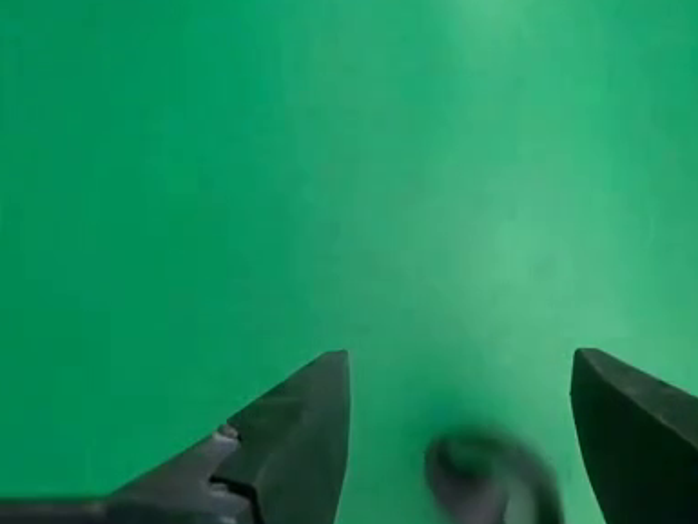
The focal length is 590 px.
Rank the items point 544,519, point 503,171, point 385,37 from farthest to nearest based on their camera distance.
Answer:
point 385,37, point 503,171, point 544,519

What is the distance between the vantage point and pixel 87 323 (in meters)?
0.230

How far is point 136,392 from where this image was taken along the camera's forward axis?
0.221 meters

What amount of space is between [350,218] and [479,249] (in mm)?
50

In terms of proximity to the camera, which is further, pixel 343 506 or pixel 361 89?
pixel 361 89

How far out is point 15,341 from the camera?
0.766 ft

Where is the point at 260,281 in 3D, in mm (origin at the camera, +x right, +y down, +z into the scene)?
(-33, 8, 224)

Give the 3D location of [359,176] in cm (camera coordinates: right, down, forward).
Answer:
(0.5, -3.3, 22.8)

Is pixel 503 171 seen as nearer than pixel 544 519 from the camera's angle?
No

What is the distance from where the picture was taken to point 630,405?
78 mm

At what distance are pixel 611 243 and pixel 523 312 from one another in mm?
41

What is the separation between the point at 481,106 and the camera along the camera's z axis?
0.744 ft

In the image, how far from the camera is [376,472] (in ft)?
0.661

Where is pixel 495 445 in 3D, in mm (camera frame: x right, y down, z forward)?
(51, 63, 197)

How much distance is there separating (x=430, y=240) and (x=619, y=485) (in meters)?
0.142

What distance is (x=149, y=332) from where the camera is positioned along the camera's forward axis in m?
0.226

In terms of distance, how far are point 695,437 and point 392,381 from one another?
14.6 centimetres

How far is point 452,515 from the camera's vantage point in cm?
19.4

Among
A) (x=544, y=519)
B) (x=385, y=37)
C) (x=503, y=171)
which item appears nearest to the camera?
(x=544, y=519)

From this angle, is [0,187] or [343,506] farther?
[0,187]

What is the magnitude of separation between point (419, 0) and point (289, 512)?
22.2 centimetres

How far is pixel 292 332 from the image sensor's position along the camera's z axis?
0.218m

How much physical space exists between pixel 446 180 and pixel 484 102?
35 millimetres
